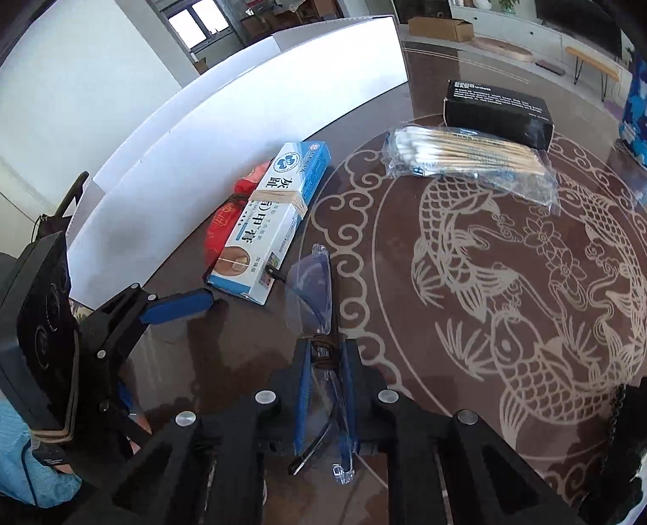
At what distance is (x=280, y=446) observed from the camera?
61 millimetres

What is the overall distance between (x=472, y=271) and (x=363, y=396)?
0.11 metres

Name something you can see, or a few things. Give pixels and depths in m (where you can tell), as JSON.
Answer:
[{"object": "table", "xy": [403, 370], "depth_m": 0.126}, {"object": "ointment box", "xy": [272, 222], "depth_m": 0.177}, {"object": "clear glasses", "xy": [312, 294]}]

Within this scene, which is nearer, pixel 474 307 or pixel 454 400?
pixel 454 400

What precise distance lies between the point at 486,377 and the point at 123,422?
20.3 centimetres

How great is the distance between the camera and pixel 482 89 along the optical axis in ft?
0.57

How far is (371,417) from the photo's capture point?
7.0 centimetres

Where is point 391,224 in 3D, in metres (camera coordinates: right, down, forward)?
(0.047, -0.027, 0.174)

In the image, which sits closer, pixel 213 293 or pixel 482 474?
pixel 482 474

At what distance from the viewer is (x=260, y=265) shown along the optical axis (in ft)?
0.54

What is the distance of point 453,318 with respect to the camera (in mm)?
130

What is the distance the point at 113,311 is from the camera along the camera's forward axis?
0.472 feet

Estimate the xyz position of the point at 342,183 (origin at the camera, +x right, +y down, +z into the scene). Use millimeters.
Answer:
(16, -67, 211)

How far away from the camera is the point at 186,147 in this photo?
0.636ft

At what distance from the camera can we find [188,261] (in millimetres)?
234

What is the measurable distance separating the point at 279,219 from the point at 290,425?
0.14 m

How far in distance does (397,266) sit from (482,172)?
0.10m

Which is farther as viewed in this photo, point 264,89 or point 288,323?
point 264,89
